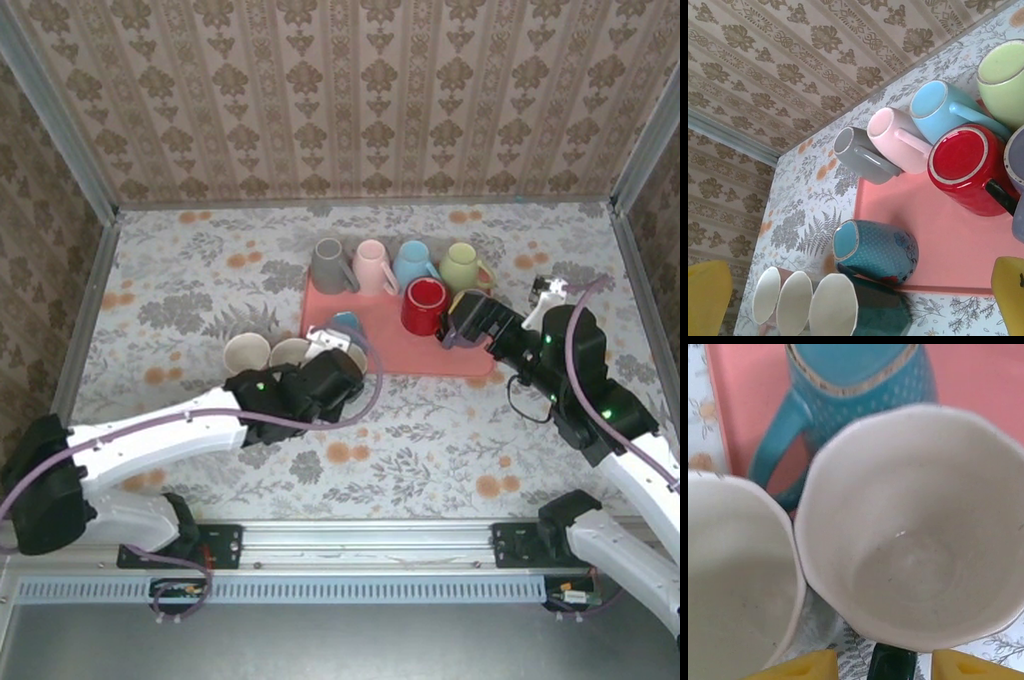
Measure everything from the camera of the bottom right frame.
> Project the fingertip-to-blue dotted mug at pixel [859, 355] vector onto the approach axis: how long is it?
Estimated 98 mm.
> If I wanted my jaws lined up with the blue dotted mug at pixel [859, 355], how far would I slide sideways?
Should be 9 mm left.
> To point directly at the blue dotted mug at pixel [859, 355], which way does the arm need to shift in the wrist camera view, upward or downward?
Shift up, then it points at the blue dotted mug at pixel [859, 355].
